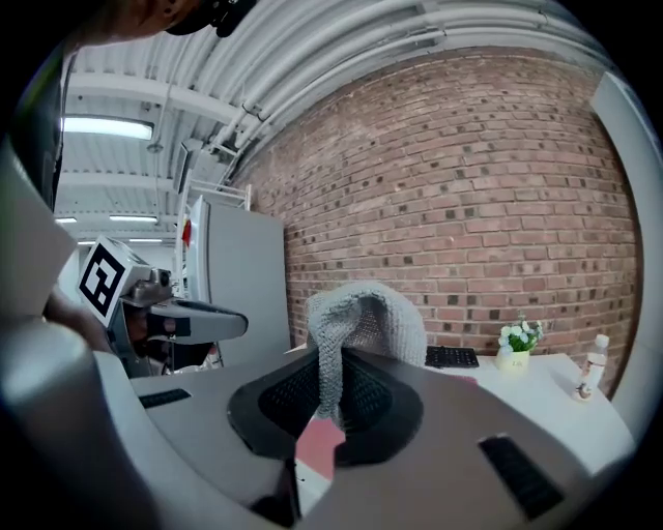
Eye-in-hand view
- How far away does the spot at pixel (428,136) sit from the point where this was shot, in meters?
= 0.537
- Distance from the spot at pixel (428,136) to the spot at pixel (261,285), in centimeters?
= 119.3
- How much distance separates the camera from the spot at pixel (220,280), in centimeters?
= 68.0
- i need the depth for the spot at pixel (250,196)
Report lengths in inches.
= 52.3
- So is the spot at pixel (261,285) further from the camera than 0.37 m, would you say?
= Yes
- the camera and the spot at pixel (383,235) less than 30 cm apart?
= No
